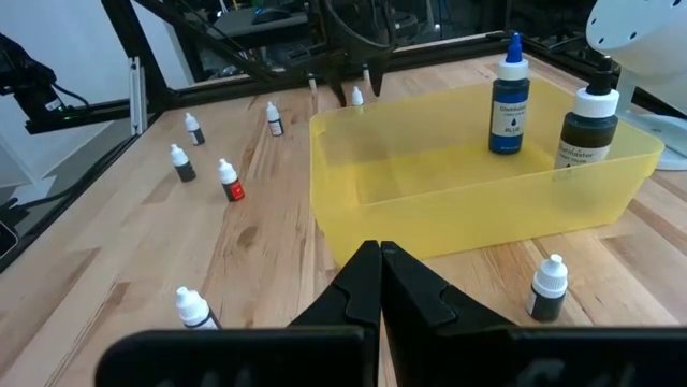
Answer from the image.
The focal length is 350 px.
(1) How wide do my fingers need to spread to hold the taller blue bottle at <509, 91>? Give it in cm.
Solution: 3.2 centimetres
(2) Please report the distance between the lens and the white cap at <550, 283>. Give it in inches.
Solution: 7.9 inches
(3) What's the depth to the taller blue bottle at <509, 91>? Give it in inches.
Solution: 13.7 inches
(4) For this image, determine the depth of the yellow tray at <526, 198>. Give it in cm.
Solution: 24.8 centimetres
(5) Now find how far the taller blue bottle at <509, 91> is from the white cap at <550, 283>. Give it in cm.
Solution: 21.8 centimetres
